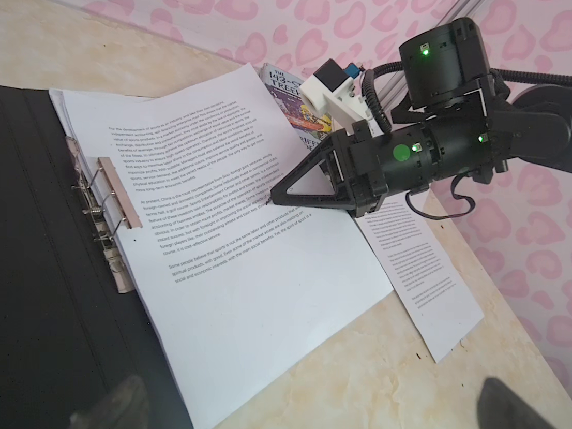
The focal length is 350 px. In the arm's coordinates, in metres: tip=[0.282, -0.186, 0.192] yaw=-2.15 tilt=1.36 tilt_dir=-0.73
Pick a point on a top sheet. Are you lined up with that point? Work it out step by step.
Top sheet: pixel (255, 276)
Where the gripper would land if lowered vertically: below the picture
Offset right in the picture ≈ 0.063 m
Offset up in the picture ≈ 0.172 m
Picture right, in the arm's axes = (cos(yaw), sin(yaw)) = (cos(-2.15), sin(-2.15)) = (-0.547, -0.837)
Picture up, in the arm's axes = (-sin(yaw), cos(yaw)) = (0.837, -0.547)
Move = offset right × picture right + offset up × picture up = 0.063 × (-0.547, -0.837) + 0.172 × (0.837, -0.547) = (0.110, -0.147) m
Goal = tip + move = (0.282, -0.186) + (0.110, -0.147) = (0.392, -0.333) m
Distance to move = √(0.110² + (-0.147)²) = 0.184 m
Lined up (within 0.02 m)? 0.184 ≥ 0.02, so no
